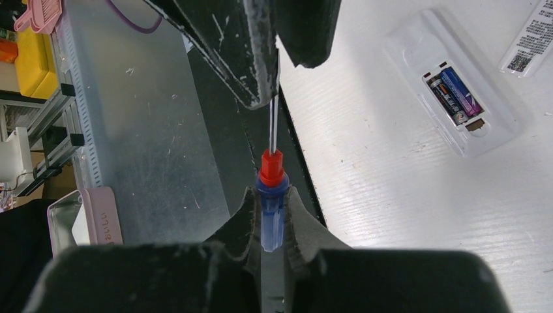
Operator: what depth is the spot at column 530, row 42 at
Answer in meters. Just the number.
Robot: 0.215
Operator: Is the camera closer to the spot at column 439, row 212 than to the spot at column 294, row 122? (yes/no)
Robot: yes
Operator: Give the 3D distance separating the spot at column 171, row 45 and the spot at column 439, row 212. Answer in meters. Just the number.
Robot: 0.443
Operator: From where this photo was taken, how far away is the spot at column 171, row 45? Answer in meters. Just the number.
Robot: 0.455
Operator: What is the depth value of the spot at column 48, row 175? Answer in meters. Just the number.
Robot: 0.752
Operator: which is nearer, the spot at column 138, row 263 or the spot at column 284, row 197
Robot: spot at column 138, row 263
